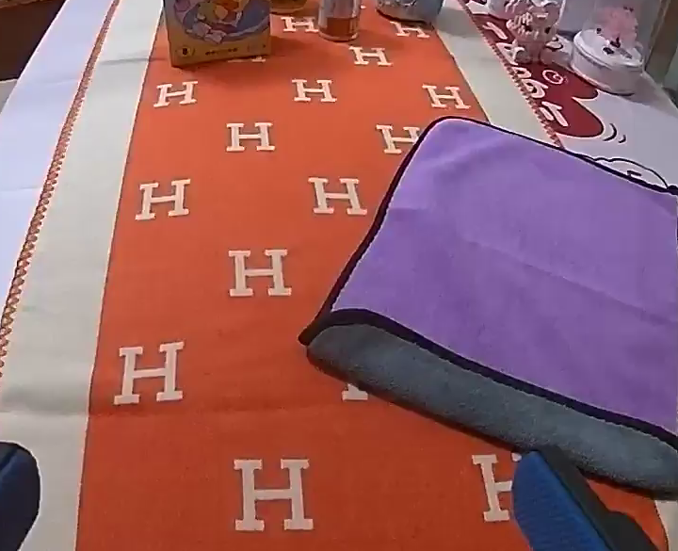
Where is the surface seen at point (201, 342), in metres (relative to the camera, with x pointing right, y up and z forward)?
(-0.093, -0.046, 0.386)

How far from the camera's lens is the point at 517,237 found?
0.473 metres

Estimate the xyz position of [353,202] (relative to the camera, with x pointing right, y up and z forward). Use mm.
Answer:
(13, 62, 490)

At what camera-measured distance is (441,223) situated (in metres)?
0.471

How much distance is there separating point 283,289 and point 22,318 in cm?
19.8

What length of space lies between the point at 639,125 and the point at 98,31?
2.337 ft

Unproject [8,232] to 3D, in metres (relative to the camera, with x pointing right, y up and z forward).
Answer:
(-0.280, 0.039, 0.437)

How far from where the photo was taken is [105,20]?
2.327ft

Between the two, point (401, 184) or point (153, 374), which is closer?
point (153, 374)

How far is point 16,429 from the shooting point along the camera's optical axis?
12.80 inches

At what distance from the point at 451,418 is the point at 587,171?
0.324 metres

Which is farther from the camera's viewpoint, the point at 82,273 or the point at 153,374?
the point at 82,273

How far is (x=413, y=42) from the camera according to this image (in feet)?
2.299

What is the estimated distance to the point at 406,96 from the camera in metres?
0.611

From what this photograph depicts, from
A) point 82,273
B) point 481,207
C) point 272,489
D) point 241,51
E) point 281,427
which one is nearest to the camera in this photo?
point 272,489

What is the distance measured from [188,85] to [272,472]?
44.0 centimetres

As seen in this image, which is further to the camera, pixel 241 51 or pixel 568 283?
pixel 241 51

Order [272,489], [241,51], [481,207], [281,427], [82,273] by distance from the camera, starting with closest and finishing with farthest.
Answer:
1. [272,489]
2. [281,427]
3. [82,273]
4. [481,207]
5. [241,51]

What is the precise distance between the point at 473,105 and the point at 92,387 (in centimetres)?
48.3

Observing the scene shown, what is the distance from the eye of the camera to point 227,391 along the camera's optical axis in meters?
0.363

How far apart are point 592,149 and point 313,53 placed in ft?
1.124

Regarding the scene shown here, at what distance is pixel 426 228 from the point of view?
466mm

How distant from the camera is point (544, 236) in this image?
47.6 centimetres
